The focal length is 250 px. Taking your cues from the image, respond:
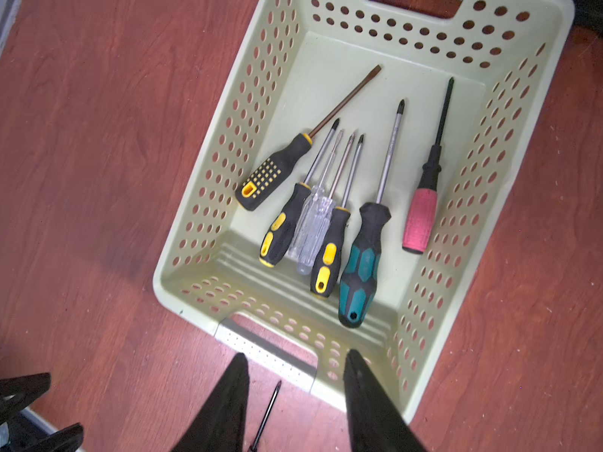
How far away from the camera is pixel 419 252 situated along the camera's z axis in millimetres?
233

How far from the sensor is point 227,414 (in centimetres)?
6.8

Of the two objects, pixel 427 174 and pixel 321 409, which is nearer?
pixel 427 174

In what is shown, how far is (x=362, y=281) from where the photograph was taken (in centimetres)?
22.2

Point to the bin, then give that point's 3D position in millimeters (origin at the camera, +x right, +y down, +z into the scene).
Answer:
[340,55], at (41, -168, 266)

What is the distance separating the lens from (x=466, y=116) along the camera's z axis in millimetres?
240

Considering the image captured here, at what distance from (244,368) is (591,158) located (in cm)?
32.7

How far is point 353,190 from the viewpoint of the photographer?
26.0 cm

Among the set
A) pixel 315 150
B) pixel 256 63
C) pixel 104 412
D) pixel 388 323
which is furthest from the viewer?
pixel 104 412

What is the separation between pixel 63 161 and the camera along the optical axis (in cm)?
32.6

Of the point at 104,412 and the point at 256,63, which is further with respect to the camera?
the point at 104,412

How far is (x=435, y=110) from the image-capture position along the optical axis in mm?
247

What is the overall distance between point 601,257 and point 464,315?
12.3 centimetres

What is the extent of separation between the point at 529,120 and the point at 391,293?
0.534 feet

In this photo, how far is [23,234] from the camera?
33.1 cm

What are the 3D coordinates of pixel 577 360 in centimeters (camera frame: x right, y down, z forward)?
(24.0, 10.9, 22.0)

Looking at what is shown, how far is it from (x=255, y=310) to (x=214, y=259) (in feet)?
0.248

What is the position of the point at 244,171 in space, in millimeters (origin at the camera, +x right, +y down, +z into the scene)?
(-60, -54, 270)
